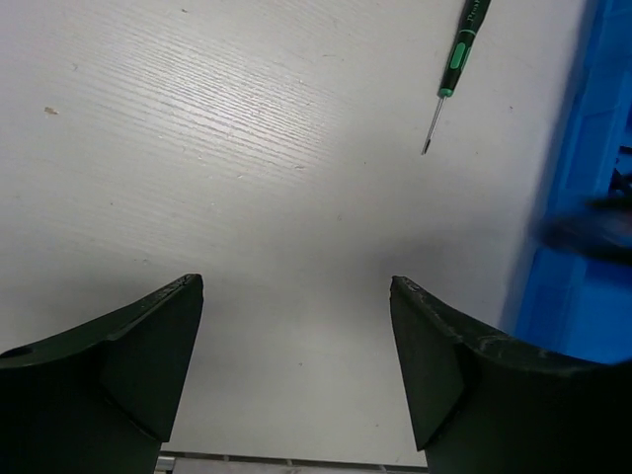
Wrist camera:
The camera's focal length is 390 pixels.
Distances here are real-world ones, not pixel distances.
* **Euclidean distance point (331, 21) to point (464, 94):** 128 millimeters
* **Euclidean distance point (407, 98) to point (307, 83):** 83 millimeters
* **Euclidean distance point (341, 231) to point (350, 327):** 80 millimeters
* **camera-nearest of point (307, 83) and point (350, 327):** point (307, 83)
